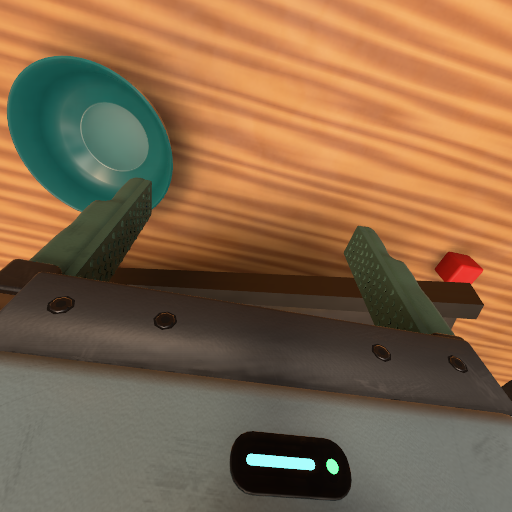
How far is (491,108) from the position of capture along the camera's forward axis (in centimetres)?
28.8

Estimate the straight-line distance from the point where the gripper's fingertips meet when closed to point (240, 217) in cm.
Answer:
21.4

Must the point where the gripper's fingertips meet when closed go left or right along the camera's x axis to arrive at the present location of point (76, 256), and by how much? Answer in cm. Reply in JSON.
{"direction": "left", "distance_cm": 5.5}

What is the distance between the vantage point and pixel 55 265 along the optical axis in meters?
0.08

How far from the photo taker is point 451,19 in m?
0.25

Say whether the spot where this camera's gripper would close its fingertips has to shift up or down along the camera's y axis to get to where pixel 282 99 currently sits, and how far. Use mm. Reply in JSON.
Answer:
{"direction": "up", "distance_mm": 141}

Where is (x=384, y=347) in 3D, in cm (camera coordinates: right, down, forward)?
(3.1, 2.2, 6.7)

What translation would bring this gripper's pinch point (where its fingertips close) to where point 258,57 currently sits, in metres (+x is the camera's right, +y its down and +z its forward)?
(0.002, -0.169, 0.111)

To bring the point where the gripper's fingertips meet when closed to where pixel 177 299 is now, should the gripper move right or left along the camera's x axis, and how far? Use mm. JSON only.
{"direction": "left", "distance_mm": 18}

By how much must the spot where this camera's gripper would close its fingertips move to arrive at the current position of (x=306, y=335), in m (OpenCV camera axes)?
(0.012, 0.038, -0.087)

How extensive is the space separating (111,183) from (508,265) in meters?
0.56

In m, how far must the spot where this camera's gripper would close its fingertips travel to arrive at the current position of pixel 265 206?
0.21

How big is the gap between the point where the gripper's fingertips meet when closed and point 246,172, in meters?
0.19

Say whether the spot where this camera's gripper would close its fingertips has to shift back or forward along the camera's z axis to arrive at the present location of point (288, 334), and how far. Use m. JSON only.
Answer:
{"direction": "back", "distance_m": 0.088}

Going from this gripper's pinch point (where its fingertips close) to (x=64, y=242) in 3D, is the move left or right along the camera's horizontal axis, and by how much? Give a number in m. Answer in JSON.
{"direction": "left", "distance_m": 0.061}

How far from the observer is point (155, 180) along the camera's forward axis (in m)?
0.31

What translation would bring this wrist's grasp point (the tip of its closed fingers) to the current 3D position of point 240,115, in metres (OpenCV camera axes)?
(-0.016, -0.129, 0.140)

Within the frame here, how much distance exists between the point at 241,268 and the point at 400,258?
23.3 centimetres

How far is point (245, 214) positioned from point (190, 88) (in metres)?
0.15

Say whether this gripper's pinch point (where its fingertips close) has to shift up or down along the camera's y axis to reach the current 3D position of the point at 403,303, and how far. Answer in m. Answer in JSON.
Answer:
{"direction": "down", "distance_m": 0.038}
